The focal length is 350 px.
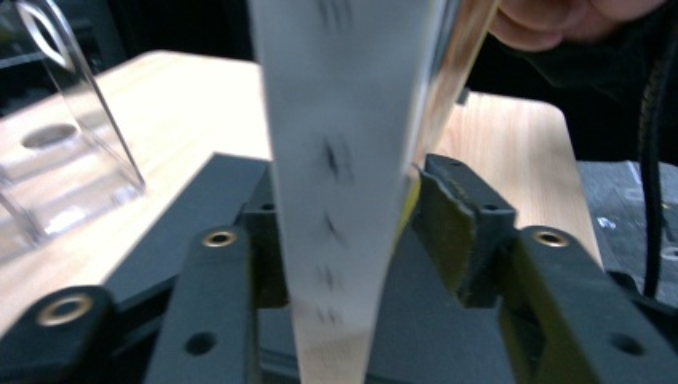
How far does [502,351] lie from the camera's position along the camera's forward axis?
0.152m

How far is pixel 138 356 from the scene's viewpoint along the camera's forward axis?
0.214ft

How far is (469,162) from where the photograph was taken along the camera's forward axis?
12.72 inches

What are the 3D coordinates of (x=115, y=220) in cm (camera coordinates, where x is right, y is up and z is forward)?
(-17.4, -2.2, 26.9)

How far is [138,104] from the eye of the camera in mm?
419

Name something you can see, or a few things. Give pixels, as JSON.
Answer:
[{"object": "page block", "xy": [344, 175]}]

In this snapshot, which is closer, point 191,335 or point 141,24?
point 191,335

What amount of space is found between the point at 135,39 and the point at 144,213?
1272 millimetres

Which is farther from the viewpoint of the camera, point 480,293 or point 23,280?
point 23,280

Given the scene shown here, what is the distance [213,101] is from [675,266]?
1253 mm

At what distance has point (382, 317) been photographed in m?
0.165

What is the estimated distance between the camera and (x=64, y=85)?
11.79 inches

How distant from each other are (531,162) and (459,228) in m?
0.290

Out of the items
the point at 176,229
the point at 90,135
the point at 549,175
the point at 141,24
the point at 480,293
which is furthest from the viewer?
the point at 141,24

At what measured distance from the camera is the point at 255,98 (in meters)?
0.429

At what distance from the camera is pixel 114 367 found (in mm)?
62

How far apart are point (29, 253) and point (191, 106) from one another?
22.7cm

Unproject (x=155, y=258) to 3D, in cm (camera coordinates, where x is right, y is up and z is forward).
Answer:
(-10.2, -3.7, 19.2)
